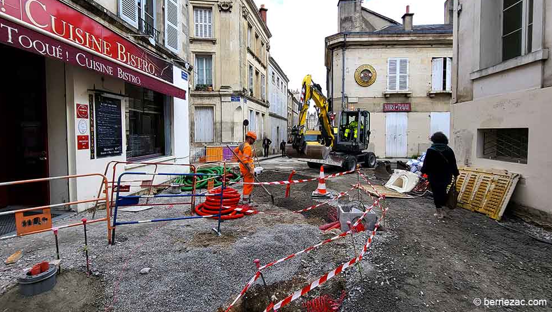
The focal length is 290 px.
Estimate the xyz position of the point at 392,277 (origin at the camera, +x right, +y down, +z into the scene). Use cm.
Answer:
(132, 138, 334)

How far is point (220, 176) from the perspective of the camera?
5108 millimetres

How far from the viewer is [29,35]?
13.0 feet

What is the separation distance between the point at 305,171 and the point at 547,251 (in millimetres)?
8512

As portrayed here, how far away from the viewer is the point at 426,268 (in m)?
3.61

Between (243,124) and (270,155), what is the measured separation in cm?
749

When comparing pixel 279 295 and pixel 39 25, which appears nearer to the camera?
pixel 279 295

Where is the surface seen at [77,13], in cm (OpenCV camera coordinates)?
(-338, -243, 499)

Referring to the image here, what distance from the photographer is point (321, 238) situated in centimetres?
449

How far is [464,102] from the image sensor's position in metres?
7.35

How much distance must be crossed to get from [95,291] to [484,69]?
8.18 m

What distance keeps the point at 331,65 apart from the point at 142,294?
2023 cm

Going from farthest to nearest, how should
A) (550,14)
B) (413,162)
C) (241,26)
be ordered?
(241,26) > (413,162) > (550,14)

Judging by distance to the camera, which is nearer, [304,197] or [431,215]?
[431,215]

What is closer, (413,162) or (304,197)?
(304,197)

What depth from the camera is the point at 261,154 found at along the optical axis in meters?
22.7

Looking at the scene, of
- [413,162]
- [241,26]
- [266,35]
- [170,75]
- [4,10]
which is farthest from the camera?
[266,35]

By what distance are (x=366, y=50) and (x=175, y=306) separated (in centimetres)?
1921

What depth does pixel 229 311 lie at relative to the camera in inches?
104

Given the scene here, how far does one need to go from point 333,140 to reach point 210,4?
11150mm

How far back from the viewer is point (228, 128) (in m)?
17.5

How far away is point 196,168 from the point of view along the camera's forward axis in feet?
31.9

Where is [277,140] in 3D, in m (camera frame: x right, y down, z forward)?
(0.14, -1.67, 30.83)
